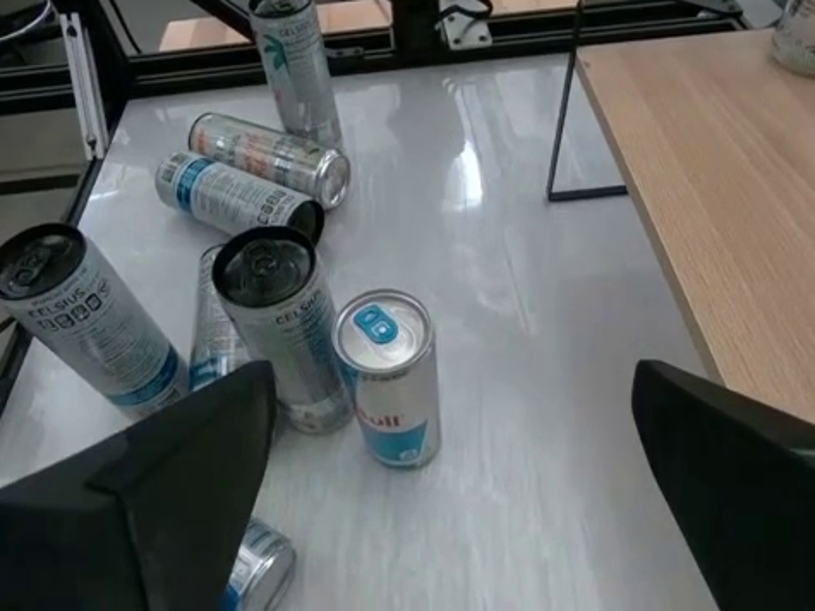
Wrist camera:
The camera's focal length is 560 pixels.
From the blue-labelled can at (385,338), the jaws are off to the right as seen in the photo.
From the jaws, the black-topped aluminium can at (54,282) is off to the left as seen in the photo.
